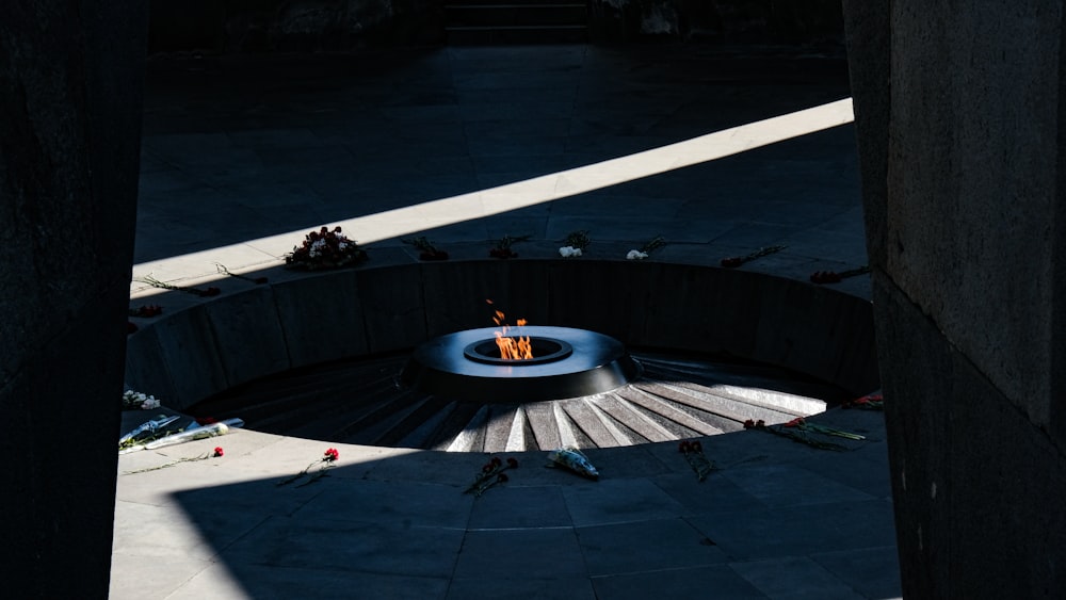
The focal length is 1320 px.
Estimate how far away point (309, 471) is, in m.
7.898
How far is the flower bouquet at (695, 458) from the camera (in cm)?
792.6
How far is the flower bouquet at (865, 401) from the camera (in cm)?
896.1
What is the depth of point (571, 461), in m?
7.762
